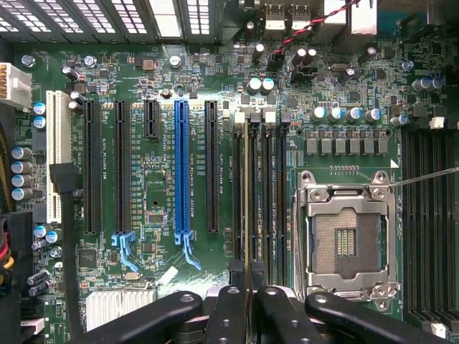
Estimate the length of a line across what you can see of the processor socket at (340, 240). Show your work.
Physical size ≈ 7.6 cm
Opposite edges: (293, 242), (395, 239)
Size in the image = √((395 − 293)² + (242 − 239)²) = 102 px
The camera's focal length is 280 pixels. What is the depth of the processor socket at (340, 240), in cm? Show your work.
Depth = focal length × physical size ÷ size in the image = 280 × 7.6 ÷ 102 = 20.9 cm
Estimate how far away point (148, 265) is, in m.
0.20
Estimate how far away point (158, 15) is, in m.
0.17
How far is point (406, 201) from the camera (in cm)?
20.6
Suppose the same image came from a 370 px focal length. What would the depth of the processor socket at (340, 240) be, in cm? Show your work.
Depth = focal length × physical size ÷ size in the image = 370 × 7.6 ÷ 102 = 27.6 cm
